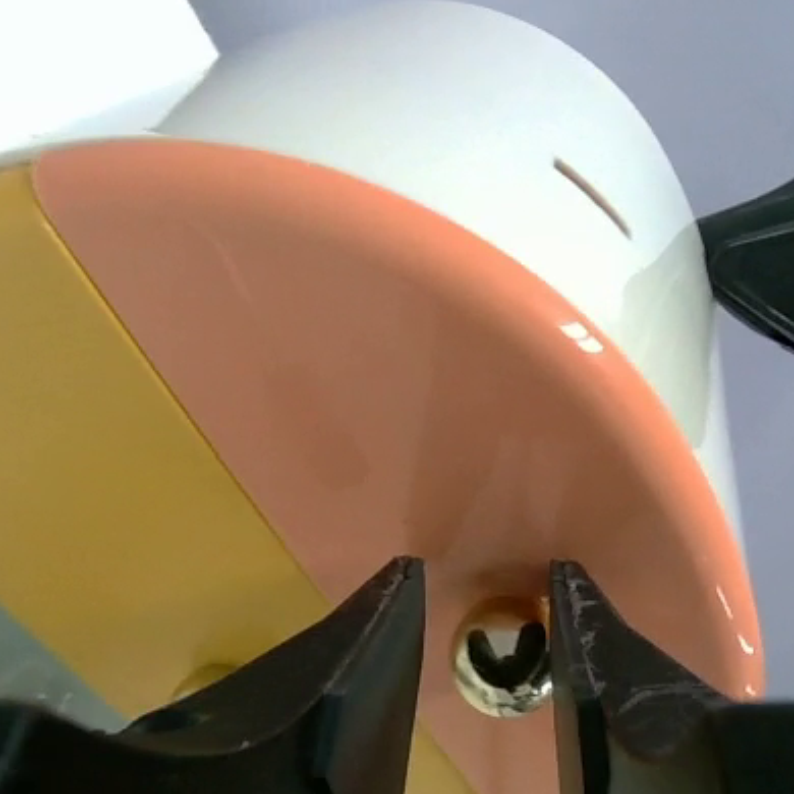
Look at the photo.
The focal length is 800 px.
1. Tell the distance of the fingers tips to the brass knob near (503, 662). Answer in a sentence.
Measured from the fingertips, the brass knob near (503, 662) is 18 millimetres away.
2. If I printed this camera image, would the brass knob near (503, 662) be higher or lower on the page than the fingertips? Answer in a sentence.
The brass knob near (503, 662) is lower in the camera image.
